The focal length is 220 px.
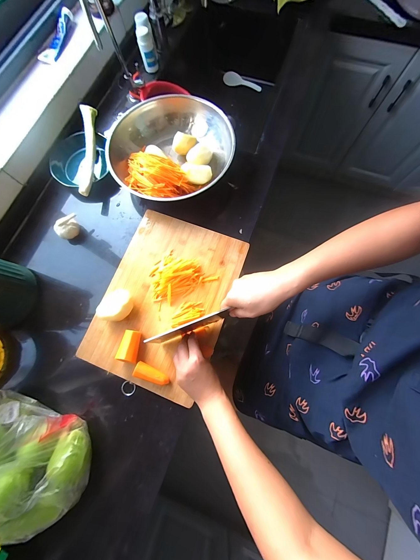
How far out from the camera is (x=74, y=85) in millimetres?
611

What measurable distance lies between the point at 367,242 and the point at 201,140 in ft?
1.652

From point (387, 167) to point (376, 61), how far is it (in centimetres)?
47.6

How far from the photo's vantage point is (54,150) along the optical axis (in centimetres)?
56.0

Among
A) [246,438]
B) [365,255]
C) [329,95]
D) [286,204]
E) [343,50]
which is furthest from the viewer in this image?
[286,204]

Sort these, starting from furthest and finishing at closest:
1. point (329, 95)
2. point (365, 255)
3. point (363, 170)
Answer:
point (363, 170), point (329, 95), point (365, 255)

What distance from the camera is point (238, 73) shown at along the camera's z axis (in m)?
0.916

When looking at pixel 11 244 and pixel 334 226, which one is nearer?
pixel 11 244

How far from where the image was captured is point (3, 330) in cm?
50.5

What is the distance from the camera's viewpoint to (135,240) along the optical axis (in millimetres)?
528

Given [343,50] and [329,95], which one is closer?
[343,50]

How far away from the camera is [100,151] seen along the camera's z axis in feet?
2.007

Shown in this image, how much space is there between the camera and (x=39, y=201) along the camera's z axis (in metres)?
0.608

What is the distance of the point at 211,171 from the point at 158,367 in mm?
486

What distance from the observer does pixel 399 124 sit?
94.2cm

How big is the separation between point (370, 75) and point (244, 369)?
121.6 centimetres

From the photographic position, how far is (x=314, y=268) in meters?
0.311

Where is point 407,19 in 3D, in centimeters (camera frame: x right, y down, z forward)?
(68.2, -89.6, 73.9)

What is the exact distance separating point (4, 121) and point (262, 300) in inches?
29.67

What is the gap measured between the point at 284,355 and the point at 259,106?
107.8 cm

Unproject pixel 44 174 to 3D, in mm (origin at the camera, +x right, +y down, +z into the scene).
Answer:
(-449, -285, 596)

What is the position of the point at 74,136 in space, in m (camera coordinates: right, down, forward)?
(-0.369, -0.390, 0.595)
